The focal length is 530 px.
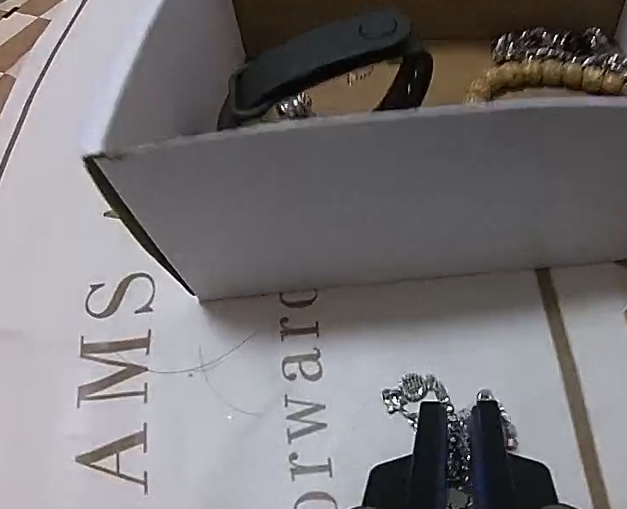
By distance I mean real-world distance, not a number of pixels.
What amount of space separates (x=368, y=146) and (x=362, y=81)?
11.1 cm

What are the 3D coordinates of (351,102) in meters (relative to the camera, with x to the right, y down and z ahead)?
(0.013, -0.058, 0.197)

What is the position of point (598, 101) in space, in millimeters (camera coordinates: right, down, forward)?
(54, -31, 90)

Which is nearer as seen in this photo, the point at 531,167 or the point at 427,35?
the point at 531,167

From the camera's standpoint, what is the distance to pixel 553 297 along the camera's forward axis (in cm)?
14.4

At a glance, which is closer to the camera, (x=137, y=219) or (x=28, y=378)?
(x=137, y=219)

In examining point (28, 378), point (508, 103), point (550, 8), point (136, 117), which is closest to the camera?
point (508, 103)

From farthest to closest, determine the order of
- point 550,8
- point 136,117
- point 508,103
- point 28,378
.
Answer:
point 550,8 → point 28,378 → point 136,117 → point 508,103

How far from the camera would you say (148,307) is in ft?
0.552

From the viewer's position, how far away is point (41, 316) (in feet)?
0.576

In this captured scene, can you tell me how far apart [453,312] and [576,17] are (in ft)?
0.476

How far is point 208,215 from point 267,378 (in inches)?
2.05

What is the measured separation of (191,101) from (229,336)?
0.073m

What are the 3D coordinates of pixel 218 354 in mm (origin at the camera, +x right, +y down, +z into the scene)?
(-29, 29, 155)

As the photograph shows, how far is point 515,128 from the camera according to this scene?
0.096 m

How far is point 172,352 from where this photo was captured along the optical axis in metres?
0.159

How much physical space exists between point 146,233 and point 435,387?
3.42 inches

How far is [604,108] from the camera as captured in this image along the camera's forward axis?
0.296 ft

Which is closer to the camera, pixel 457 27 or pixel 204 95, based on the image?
pixel 204 95

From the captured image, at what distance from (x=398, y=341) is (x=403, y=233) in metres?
0.034

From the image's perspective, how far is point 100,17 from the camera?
279 mm

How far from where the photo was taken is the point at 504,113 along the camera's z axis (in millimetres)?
93

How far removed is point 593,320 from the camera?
0.453ft
